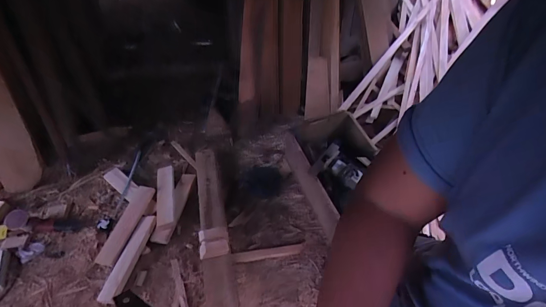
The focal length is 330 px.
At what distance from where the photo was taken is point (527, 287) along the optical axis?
0.712 feet

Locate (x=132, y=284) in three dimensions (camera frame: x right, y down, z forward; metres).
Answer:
(-0.572, 0.536, 1.357)

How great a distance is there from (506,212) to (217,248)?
4.161 ft

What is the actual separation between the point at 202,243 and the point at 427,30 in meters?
1.612

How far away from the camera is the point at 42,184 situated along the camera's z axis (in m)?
1.775

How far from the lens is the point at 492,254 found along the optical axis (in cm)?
23.5

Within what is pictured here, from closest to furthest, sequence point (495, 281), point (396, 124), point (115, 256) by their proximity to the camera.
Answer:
point (495, 281), point (115, 256), point (396, 124)

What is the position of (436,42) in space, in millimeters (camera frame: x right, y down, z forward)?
(874, -597, 1783)

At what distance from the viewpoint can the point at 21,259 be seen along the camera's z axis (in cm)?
142.6

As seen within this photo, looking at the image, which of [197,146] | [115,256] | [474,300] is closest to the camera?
[474,300]

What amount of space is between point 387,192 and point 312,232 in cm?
119.0

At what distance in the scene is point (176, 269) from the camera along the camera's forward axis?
4.659 ft

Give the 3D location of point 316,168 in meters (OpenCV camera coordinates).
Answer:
(0.174, 0.061, 1.333)

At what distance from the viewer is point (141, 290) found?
1349 millimetres

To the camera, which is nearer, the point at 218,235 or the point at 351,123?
the point at 218,235

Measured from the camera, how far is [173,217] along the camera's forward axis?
1514 millimetres

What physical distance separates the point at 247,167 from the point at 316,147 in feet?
1.261

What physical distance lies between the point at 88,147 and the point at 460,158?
2135mm

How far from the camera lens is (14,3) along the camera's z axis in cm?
155.6

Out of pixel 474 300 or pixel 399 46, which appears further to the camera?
pixel 399 46

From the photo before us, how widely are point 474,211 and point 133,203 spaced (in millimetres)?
1637

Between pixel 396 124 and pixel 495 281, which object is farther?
pixel 396 124

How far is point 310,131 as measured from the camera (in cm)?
154.2
